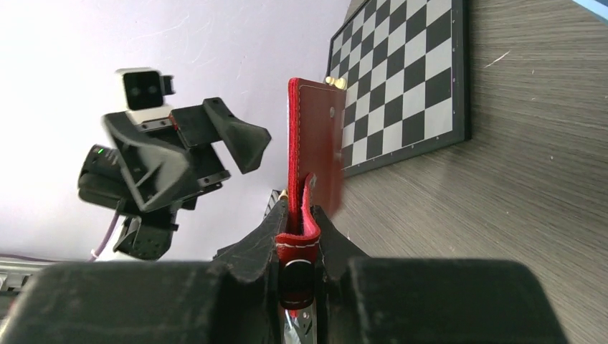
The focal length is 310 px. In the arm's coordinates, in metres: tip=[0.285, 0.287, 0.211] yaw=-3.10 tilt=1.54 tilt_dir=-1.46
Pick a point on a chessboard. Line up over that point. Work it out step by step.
Chessboard: at (398, 49)
Going straight down, the gripper lands at: (545, 267)
Offset right in the image ≈ -0.041 m
Offset up in the image ≈ 0.298 m
Image right, in the arm's axes = (cos(yaw), sin(yaw)) = (cos(-3.10), sin(-3.10)) = (-0.999, -0.042)
Image up, in the arm's axes = (-sin(yaw), cos(yaw)) = (0.042, -0.999)
Move = offset right × image right + offset up × image up = -0.041 × (-0.999, -0.042) + 0.298 × (0.042, -0.999) = (0.053, -0.296) m
New position = tip + move = (0.285, 0.287) + (0.053, -0.296) = (0.338, -0.009) m
Distance to move = √(0.053² + (-0.296)²) = 0.301 m
Lined up to begin with (within 0.02 m)? 0.301 ≥ 0.02, so no
